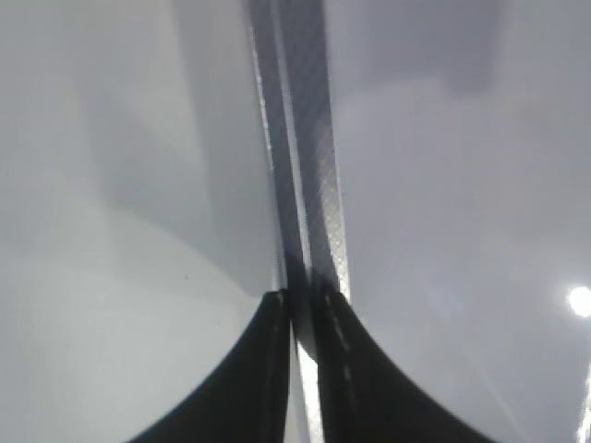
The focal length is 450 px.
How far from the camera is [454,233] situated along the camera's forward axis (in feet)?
0.500

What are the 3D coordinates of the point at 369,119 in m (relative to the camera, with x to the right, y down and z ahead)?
(0.021, -0.025, 0.131)

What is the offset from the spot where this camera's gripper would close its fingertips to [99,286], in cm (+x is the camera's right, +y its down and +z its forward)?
(-6.1, -0.8, 1.6)

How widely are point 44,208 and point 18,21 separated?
0.048 metres

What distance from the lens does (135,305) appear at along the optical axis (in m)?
0.141

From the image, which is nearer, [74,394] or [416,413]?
[416,413]

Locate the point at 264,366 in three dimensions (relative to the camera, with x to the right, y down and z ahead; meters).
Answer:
(-0.006, 0.029, 0.082)

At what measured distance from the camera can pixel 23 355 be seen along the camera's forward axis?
0.141 meters

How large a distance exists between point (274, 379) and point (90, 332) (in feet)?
0.291

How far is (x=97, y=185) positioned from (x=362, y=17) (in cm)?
8.4

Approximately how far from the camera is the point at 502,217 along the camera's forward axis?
0.153 metres

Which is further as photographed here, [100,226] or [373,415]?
[100,226]

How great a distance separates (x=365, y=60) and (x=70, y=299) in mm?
110

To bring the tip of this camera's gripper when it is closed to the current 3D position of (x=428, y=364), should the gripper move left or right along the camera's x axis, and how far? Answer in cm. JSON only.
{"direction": "right", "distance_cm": 4.7}

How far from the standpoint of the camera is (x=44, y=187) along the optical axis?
12.4 centimetres

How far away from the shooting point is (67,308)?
138 mm

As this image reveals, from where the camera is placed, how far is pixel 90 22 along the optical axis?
0.111m

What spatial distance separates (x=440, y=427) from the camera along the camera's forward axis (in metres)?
0.064

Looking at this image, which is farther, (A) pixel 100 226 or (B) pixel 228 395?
(A) pixel 100 226

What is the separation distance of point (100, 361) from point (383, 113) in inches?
4.63

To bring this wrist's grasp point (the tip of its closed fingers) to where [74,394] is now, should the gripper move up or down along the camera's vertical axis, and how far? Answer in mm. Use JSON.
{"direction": "down", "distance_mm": 30}

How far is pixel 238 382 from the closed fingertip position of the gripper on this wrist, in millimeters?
45

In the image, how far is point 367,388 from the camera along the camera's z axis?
75 mm

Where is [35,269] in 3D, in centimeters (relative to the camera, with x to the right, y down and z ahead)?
(-7.5, 1.8, 13.2)
